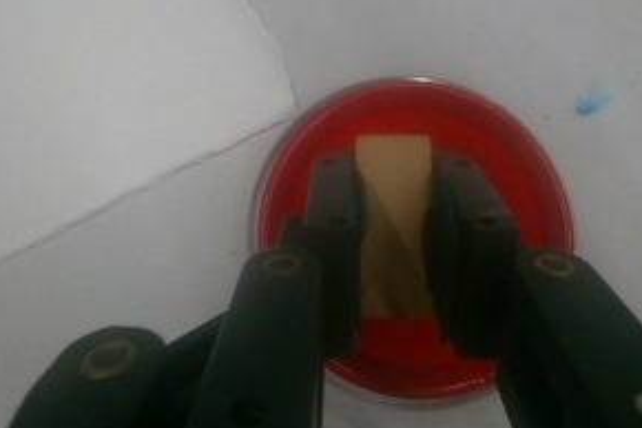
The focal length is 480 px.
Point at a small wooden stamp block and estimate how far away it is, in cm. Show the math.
Position in the image: (392, 205)
Endpoints: (393, 135), (396, 317)
Size in the image = sqrt((396 - 393)^2 + (317 - 135)^2) = 182 px
True size: about 3.6 cm
Depth = focal length * true size / size in the image = 480 * 3.6 / 182 = 9.5 cm
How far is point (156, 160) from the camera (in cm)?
13.0
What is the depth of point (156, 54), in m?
0.137
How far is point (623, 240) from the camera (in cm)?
13.4
